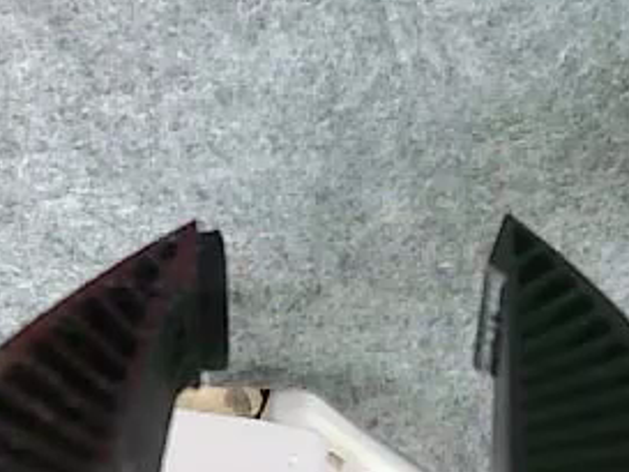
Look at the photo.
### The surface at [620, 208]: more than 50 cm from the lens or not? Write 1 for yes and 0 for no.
0

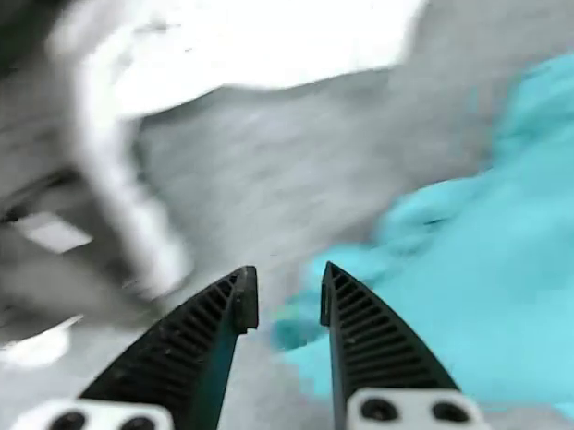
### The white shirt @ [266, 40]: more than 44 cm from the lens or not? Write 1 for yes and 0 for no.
0

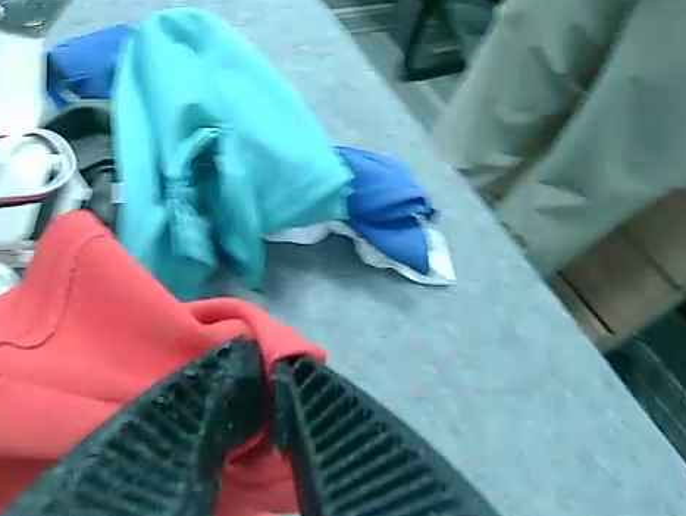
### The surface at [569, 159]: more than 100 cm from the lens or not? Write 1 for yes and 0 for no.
0

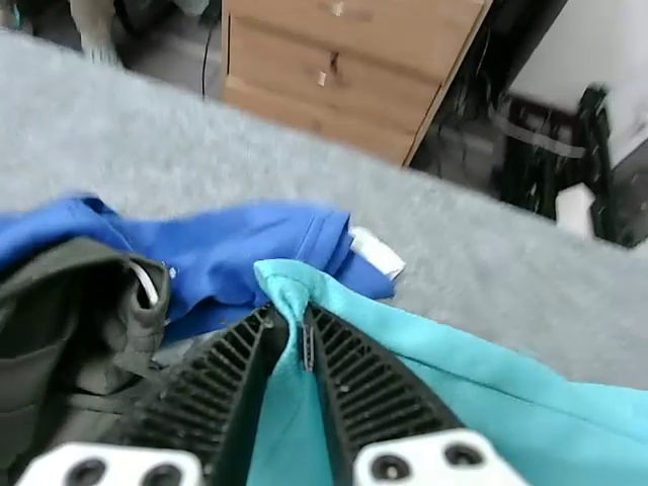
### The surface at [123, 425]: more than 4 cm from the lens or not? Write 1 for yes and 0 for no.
1

